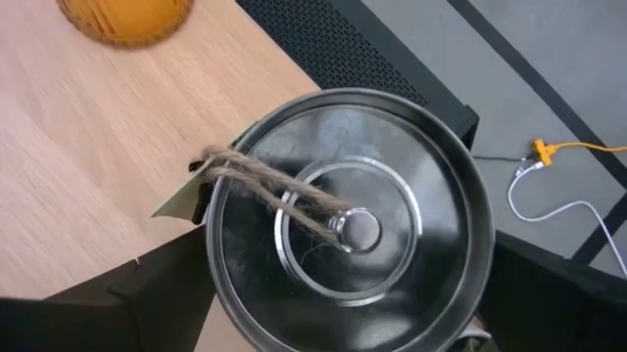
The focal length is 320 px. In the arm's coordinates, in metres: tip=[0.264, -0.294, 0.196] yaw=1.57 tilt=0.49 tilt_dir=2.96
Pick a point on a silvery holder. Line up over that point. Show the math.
Silvery holder: at (348, 220)
Spot straight below the gripper: (341, 232)
Error right in the picture ≈ -0.004 m
Error up in the picture ≈ 0.004 m
Picture right, in the arm's axes = (cos(yaw), sin(yaw)) = (cos(1.57), sin(1.57)) = (0.001, 1.000)
Picture up, in the arm's axes = (-sin(yaw), cos(yaw)) = (-1.000, 0.001)
Move = error right × picture right + error up × picture up = -0.004 × (0.001, 1.000) + 0.004 × (-1.000, 0.001) = (-0.004, -0.004) m
Goal = tip + move = (0.264, -0.294) + (-0.004, -0.004) = (0.260, -0.298) m
Distance to move = √((-0.004)² + (-0.004)²) = 0.006 m
Lined up to begin with (within 0.02 m)? 0.006 < 0.02, so yes
